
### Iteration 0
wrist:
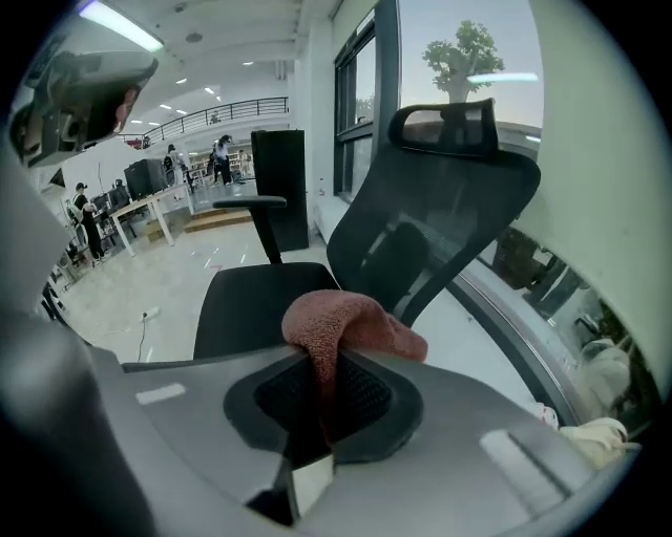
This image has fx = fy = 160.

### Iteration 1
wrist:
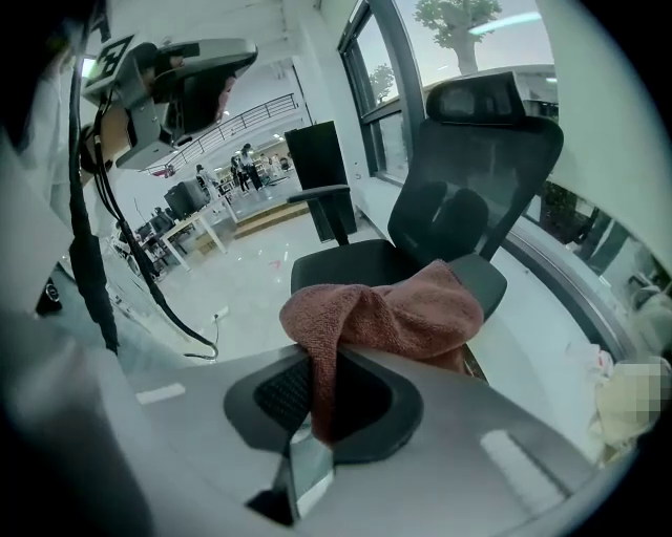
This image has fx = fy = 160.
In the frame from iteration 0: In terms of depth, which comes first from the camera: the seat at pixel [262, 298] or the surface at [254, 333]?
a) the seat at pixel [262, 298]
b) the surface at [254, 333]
b) the surface at [254, 333]
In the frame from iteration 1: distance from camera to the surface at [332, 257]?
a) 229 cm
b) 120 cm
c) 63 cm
c) 63 cm
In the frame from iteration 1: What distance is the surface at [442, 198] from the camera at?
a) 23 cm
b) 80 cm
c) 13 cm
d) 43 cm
d) 43 cm
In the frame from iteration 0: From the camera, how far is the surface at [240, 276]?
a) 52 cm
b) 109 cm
a) 52 cm
